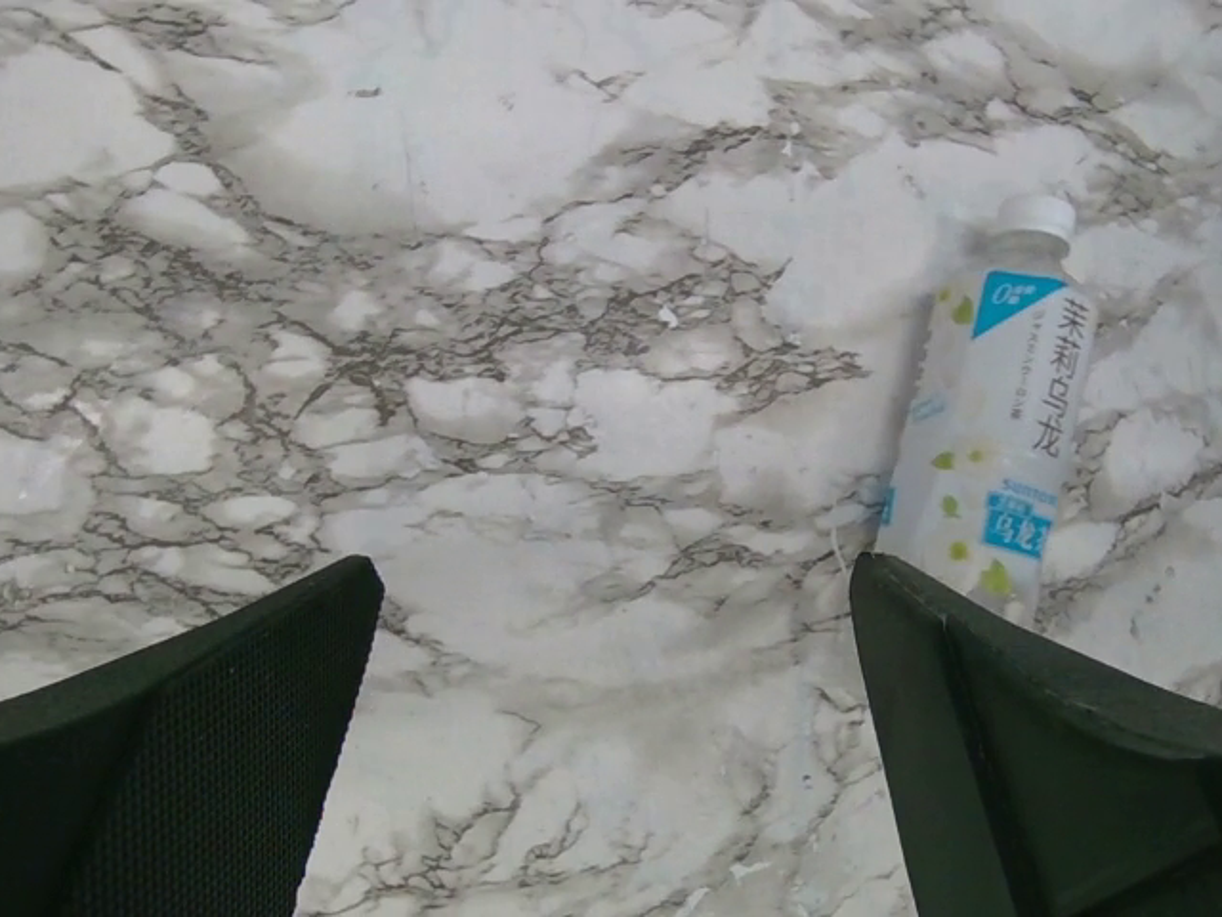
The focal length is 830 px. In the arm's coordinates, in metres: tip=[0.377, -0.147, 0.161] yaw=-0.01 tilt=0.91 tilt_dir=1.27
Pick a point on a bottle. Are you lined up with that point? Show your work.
Bottle: pixel (986, 444)
Going straight down, the gripper lands at: (477, 514)
Error right in the picture ~ 0.175 m
Error up in the picture ~ 0.026 m
Picture right, in the arm's axes = (cos(yaw), sin(yaw)) = (cos(-0.01), sin(-0.01)) = (1.000, -0.010)
Picture up, in the arm's axes = (-sin(yaw), cos(yaw)) = (0.010, 1.000)
Move = error right * picture right + error up * picture up = 0.175 * (1.000, -0.010) + 0.026 * (0.010, 1.000) = (0.175, 0.024) m
Goal = tip + move = (0.377, -0.147) + (0.175, 0.024) = (0.552, -0.123) m
Distance to move = sqrt(0.175**2 + 0.024**2) = 0.177 m
Lined up (within 0.02 m)? 0.177 >= 0.02, so no
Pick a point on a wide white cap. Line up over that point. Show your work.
Wide white cap: pixel (1030, 211)
Going straight down, the gripper lands at: (477, 514)
Error right in the picture ~ 0.210 m
Error up in the picture ~ 0.118 m
Picture right, in the arm's axes = (cos(yaw), sin(yaw)) = (cos(-0.01), sin(-0.01)) = (1.000, -0.010)
Picture up, in the arm's axes = (-sin(yaw), cos(yaw)) = (0.010, 1.000)
Move = error right * picture right + error up * picture up = 0.210 * (1.000, -0.010) + 0.118 * (0.010, 1.000) = (0.211, 0.116) m
Goal = tip + move = (0.377, -0.147) + (0.211, 0.116) = (0.588, -0.031) m
Distance to move = sqrt(0.211**2 + 0.116**2) = 0.241 m
Lined up before moving (within 0.02 m)? 0.241 >= 0.02, so no
